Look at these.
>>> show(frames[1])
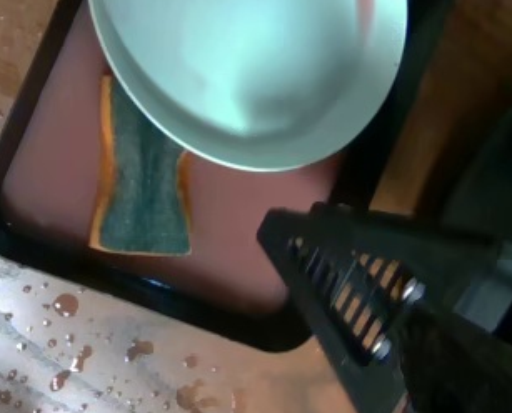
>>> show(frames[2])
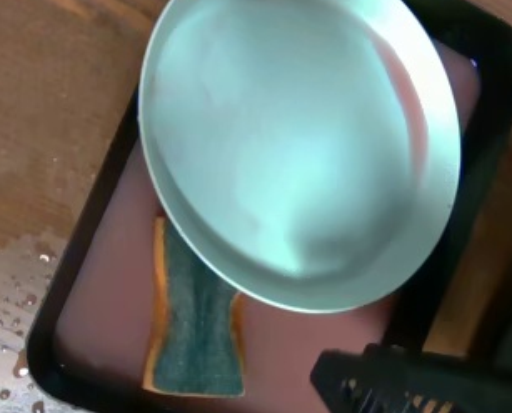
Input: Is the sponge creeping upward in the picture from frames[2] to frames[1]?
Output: yes
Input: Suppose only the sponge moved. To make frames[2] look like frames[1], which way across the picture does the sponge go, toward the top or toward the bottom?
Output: toward the top
